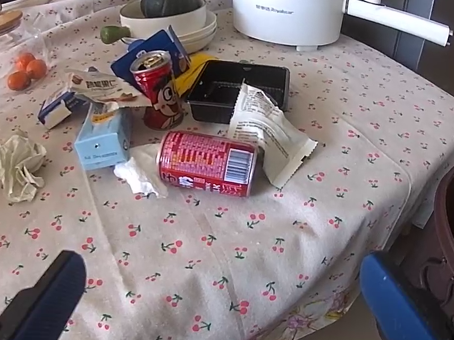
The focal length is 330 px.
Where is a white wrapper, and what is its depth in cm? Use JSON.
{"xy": [268, 131], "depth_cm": 31.4}
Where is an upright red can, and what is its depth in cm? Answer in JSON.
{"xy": [159, 88], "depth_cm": 34.9}
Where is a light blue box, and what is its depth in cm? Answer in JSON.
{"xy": [103, 142], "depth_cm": 29.9}
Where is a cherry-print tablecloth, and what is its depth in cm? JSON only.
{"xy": [183, 253], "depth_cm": 26.6}
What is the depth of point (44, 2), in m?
0.582
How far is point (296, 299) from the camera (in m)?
0.263
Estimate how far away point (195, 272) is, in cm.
24.5
